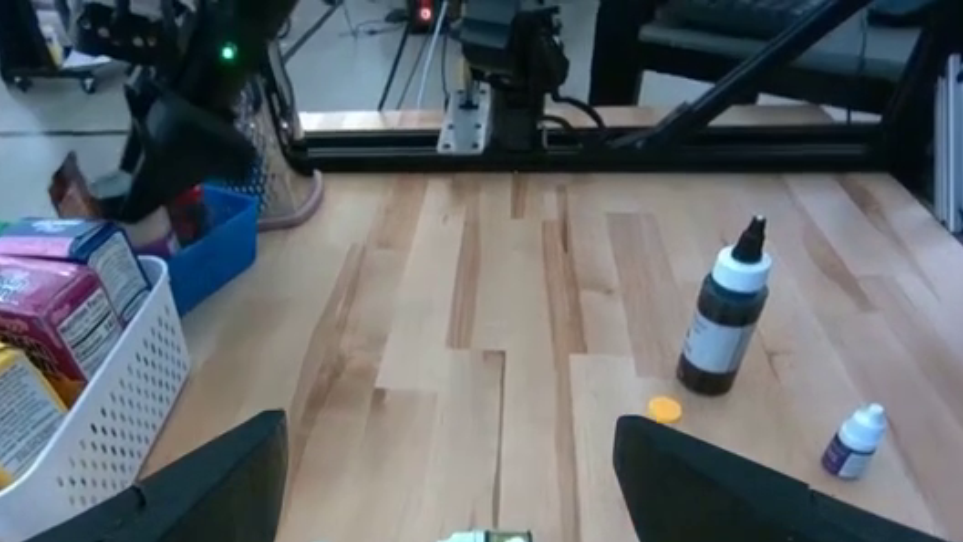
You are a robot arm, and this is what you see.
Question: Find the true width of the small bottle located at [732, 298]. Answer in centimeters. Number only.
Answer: 3.3

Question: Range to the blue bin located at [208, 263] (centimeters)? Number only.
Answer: 48.6

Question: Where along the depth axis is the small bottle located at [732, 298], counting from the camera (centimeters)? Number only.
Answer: 33.2

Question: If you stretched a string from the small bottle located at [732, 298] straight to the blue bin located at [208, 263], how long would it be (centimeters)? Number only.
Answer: 37.9

